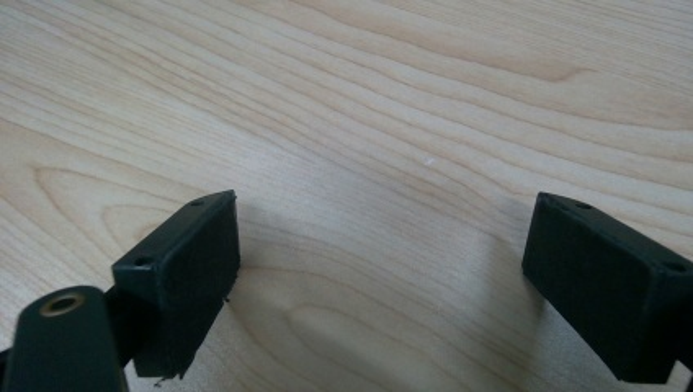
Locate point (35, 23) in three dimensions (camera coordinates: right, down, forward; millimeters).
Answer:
(-134, -74, 152)

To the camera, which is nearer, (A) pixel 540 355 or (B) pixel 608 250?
(B) pixel 608 250

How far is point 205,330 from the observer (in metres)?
0.074

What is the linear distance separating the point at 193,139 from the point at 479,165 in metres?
0.097

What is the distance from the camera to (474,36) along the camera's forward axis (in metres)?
0.145

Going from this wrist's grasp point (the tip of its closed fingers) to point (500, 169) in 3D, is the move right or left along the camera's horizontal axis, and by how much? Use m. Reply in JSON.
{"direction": "right", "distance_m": 0.042}

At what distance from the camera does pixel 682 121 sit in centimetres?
12.4

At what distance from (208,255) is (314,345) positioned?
0.125 ft

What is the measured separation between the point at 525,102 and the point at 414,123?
0.042m

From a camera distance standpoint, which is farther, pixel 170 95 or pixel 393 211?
pixel 170 95

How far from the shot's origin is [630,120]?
0.409 feet

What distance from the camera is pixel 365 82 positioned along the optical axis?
13.4 centimetres

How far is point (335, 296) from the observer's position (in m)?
0.098

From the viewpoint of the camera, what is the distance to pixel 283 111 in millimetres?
128

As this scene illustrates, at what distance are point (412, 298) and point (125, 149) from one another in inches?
4.20

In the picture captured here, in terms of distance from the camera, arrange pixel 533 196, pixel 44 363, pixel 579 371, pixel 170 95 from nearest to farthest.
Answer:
pixel 44 363 → pixel 579 371 → pixel 533 196 → pixel 170 95

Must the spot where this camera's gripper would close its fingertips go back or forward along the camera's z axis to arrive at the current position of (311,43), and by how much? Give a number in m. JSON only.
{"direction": "forward", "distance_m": 0.032}

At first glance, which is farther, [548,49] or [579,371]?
[548,49]

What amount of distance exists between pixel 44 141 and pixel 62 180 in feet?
0.066

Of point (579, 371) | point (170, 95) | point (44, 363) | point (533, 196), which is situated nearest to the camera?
point (44, 363)

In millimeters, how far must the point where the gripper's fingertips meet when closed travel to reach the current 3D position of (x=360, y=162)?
19

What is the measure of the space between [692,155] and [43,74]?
0.779 feet

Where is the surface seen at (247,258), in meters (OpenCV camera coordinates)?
(-0.029, 0.018, 0.103)

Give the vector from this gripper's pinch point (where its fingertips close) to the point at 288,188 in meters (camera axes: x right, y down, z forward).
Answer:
(-0.027, -0.009, 0.001)

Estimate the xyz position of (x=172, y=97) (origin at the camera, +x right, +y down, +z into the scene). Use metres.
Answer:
(-0.065, -0.037, 0.132)

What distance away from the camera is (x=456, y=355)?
91mm

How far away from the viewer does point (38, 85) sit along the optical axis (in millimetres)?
136
